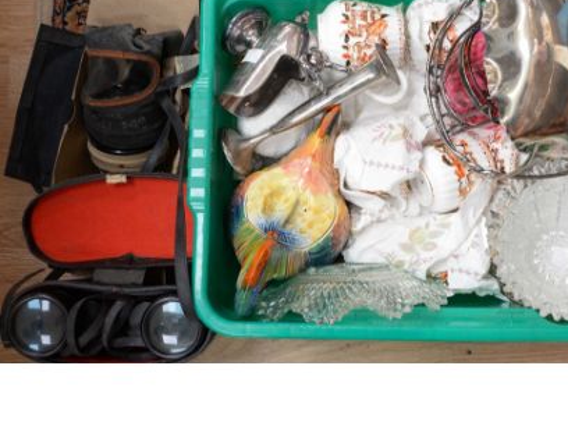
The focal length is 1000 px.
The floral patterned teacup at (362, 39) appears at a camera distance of 98.1 cm.
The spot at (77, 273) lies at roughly 111.4 cm from the camera.
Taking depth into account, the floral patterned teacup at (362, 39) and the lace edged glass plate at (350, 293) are 25.0 cm apart.
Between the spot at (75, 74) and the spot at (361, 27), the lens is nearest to the spot at (361, 27).
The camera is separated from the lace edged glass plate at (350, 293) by 99.2 cm.
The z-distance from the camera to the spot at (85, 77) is 113.6 cm.
